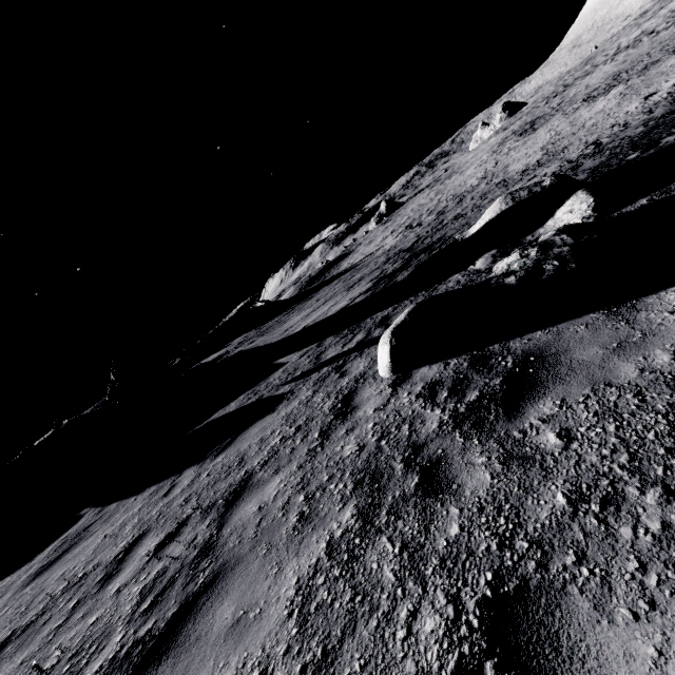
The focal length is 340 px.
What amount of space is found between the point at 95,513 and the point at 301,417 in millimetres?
6342

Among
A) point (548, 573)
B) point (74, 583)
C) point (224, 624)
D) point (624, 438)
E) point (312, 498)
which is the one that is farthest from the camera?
point (74, 583)

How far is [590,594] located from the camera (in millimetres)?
1692

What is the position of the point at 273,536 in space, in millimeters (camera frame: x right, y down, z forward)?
(-669, 2084, 3537)

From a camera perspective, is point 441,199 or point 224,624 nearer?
point 224,624

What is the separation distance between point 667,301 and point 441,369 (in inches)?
95.6

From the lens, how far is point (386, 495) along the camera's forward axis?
3.13 metres

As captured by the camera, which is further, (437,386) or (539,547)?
(437,386)

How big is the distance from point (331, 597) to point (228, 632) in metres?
1.02

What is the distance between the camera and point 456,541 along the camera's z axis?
7.69 feet

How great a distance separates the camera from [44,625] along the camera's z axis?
469cm

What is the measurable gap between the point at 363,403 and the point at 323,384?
82.1 inches

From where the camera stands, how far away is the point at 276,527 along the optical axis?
3635 millimetres

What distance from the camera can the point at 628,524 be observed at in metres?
1.86

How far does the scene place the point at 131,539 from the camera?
18.5 feet

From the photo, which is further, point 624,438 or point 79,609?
point 79,609

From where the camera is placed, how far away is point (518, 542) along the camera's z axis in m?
2.11

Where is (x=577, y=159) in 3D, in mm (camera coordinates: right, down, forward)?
(11486, -8507, 16156)

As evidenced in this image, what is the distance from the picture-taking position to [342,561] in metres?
2.74

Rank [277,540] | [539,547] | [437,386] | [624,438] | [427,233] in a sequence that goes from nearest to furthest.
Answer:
1. [539,547]
2. [624,438]
3. [277,540]
4. [437,386]
5. [427,233]

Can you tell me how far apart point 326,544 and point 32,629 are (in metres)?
5.18

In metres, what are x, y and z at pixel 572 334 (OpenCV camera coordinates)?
(2.60, -0.03, 3.73)

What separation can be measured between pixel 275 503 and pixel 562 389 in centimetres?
334
